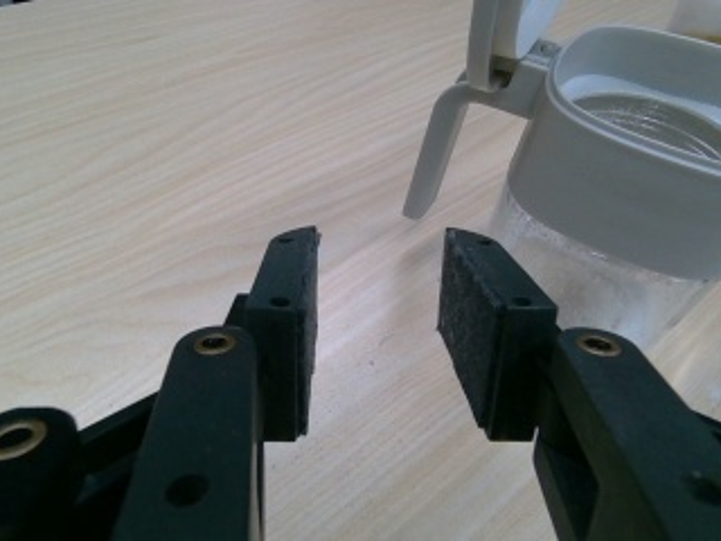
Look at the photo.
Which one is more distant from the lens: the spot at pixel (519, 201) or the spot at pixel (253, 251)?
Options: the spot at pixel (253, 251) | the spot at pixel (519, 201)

the spot at pixel (253, 251)

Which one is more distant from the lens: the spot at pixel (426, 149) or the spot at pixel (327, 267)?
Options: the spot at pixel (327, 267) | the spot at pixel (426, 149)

the spot at pixel (327, 267)

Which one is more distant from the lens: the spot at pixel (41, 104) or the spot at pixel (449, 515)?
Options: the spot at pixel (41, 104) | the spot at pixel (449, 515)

the spot at pixel (41, 104)

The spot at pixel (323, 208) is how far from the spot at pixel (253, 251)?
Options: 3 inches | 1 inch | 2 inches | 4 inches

2 inches

